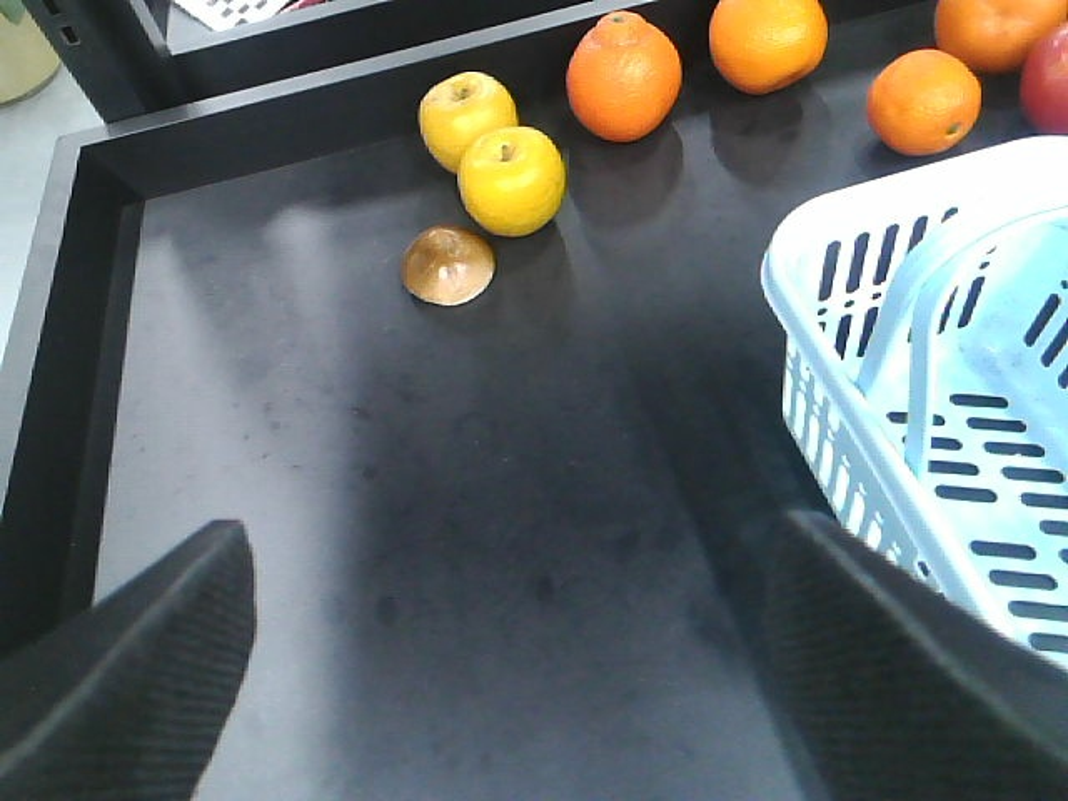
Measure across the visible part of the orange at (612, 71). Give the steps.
Actual span ≈ 8.9 cm
Edge pixels: (577, 47), (669, 111)
Apparent span = sqrt((669 - 577)^2 + (111 - 47)^2) = 112 px
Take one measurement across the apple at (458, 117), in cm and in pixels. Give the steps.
Actual span ≈ 7.7 cm
Edge pixels: (425, 144), (501, 84)
Apparent span = sqrt((501 - 425)^2 + (144 - 84)^2) = 97 px
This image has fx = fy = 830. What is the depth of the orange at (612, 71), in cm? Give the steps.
Distance = focal length * actual span / apparent span = 830 * 8.9 / 112 = 66.0 cm
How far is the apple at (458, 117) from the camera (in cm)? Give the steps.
Distance = focal length * actual span / apparent span = 830 * 7.7 / 97 = 65.9 cm
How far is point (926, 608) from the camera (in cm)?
9.2
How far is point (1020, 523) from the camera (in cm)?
45.7
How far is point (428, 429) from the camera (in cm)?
55.1
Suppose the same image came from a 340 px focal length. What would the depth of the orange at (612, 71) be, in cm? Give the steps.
Distance = focal length * actual span / apparent span = 340 * 8.9 / 112 = 27.0 cm
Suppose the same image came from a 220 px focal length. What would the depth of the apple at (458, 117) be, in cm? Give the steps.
Distance = focal length * actual span / apparent span = 220 * 7.7 / 97 = 17.5 cm
